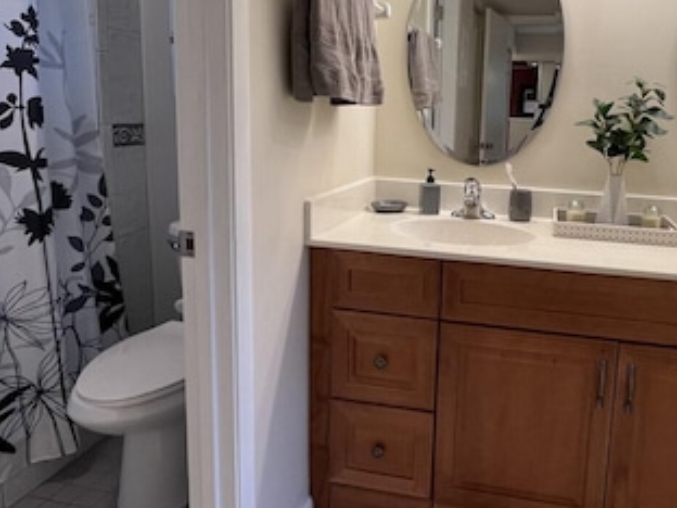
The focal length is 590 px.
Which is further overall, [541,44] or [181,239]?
[541,44]

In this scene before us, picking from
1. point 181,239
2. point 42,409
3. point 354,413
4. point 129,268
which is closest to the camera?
point 181,239

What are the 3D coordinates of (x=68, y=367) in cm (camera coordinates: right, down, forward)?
(-85, 36, 218)

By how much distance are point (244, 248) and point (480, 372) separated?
704 millimetres

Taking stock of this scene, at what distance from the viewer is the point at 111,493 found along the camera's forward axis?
6.80 feet

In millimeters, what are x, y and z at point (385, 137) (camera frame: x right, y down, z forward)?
(181, -419, 2089)

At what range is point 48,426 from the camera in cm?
209

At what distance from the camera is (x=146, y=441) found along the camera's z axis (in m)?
1.90

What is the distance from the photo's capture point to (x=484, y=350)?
1548mm

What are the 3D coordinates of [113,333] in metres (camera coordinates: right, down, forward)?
(-0.78, 0.27, 2.39)

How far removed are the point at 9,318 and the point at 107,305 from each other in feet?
1.29

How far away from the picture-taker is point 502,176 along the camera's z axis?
1.97 meters

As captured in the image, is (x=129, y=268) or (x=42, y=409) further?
(x=129, y=268)

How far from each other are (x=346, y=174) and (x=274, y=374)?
0.67 m

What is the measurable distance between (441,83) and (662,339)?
1.09 metres

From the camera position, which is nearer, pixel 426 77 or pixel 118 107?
pixel 426 77

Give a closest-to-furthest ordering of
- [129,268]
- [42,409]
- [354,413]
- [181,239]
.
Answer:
[181,239] → [354,413] → [42,409] → [129,268]

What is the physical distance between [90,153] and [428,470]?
1.51 meters

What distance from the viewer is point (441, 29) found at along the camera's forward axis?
193 centimetres

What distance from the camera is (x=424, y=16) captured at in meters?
1.94

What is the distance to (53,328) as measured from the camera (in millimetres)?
2070

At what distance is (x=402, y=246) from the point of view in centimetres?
157

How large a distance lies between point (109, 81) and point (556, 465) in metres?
2.00
